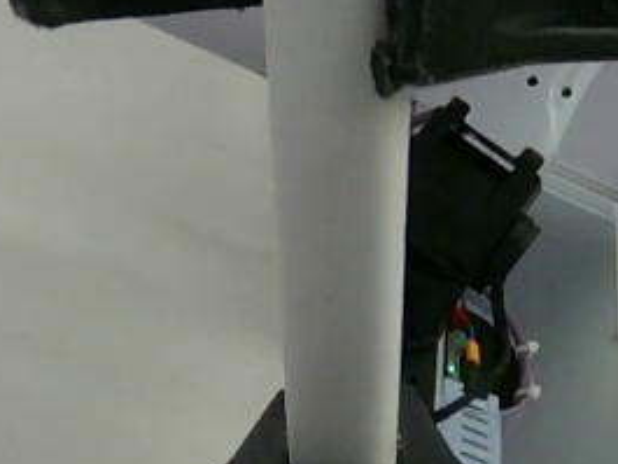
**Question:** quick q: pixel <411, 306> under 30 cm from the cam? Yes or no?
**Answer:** No

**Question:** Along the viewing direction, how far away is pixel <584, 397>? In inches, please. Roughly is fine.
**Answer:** 24 in

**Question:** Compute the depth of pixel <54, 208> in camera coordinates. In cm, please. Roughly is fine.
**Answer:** 54 cm

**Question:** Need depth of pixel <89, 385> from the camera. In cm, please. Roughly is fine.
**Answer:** 46 cm

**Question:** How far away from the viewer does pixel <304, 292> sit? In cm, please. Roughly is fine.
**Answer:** 9 cm

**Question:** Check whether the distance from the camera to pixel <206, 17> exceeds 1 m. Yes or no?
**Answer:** No

